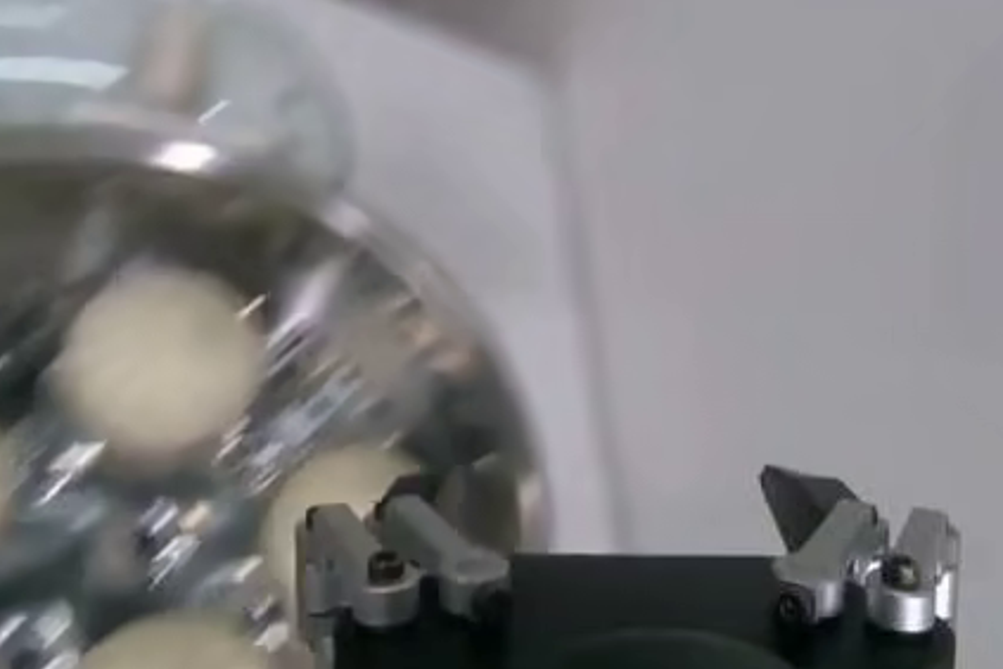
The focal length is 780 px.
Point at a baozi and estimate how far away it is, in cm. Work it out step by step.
Location: (157, 357)
Edge pixels: (97, 295), (226, 425)
Size in pixels = sqrt((226 - 97)^2 + (425 - 295)^2) = 183 px
Physical size ≈ 7.5 cm
Distance = focal length * physical size / size in pixels = 780 * 7.5 / 183 = 32.0 cm
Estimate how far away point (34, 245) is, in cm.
33.9
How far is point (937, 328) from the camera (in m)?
0.430
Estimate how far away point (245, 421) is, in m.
0.358
